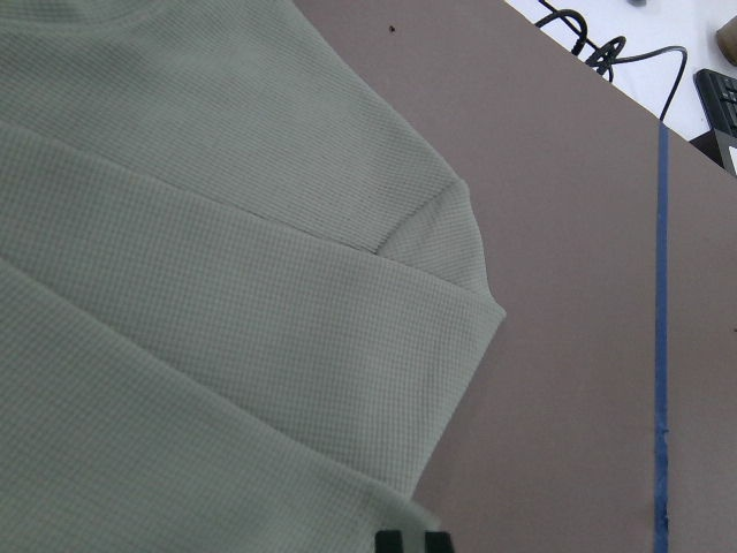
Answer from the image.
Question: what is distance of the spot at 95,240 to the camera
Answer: 179 millimetres, roughly.

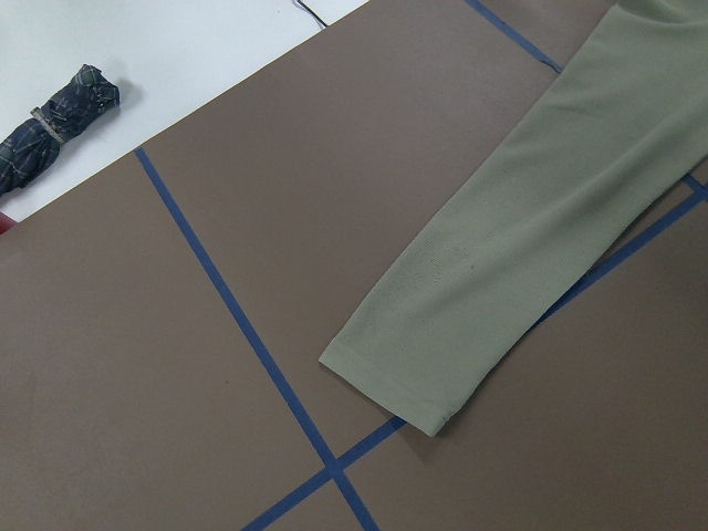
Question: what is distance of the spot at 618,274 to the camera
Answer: 438 millimetres, roughly.

